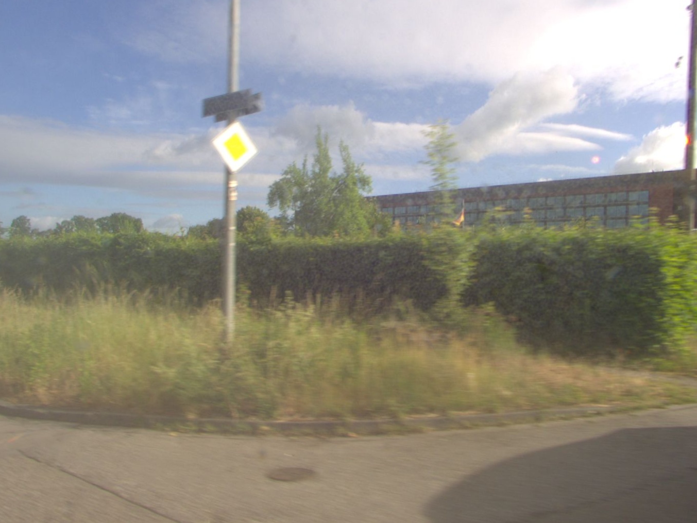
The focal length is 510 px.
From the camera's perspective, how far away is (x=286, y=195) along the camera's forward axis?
17024 mm

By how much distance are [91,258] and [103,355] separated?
1121cm

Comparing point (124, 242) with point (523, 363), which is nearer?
point (523, 363)

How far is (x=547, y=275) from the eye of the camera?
877cm

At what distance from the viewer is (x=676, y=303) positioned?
25.7ft

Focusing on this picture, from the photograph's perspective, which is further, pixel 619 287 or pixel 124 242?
pixel 124 242

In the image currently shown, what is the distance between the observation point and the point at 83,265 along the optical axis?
15352 millimetres

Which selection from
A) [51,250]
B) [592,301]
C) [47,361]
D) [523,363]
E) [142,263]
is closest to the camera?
[47,361]

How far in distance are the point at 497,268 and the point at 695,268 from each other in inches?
121

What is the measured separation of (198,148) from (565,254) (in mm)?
6302

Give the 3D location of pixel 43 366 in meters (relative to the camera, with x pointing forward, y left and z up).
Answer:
(5.48, 3.36, -1.11)

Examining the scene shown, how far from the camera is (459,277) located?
6.98 m

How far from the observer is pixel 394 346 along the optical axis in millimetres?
7063

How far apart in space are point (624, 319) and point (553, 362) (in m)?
1.45

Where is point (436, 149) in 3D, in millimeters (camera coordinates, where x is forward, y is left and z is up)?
(7347, -1264, 1550)

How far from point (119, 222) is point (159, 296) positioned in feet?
39.2

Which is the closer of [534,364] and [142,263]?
[534,364]

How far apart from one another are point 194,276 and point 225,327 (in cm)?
467

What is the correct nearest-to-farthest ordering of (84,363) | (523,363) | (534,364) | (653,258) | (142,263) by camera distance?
(84,363), (523,363), (534,364), (653,258), (142,263)

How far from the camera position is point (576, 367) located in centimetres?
735

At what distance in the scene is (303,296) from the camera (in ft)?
38.0

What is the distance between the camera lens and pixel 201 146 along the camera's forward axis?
18.2 ft

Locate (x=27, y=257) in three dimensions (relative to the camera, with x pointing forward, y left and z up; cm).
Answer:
(1838, 1185, 15)
